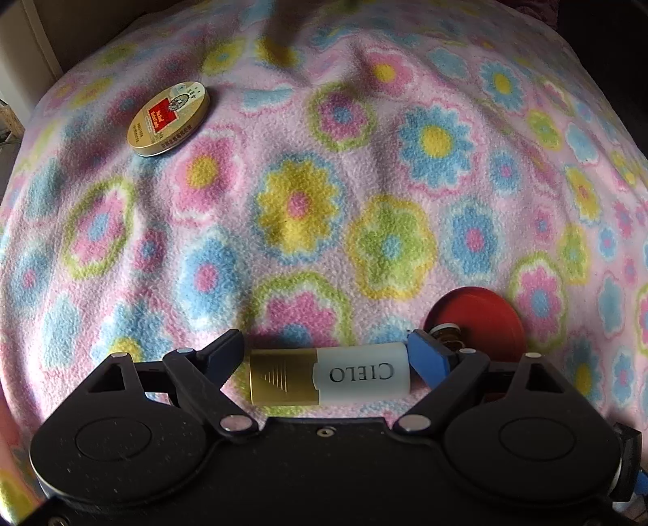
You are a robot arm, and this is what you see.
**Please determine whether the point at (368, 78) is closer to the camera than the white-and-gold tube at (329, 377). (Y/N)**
N

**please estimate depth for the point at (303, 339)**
roughly 16.3cm

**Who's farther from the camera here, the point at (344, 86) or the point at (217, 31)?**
the point at (217, 31)

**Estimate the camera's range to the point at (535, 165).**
roughly 21.1cm

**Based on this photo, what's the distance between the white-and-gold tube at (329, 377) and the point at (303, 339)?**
roughly 3.2cm

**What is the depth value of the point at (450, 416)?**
roughly 6.5cm

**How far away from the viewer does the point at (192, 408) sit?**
roughly 6.8cm

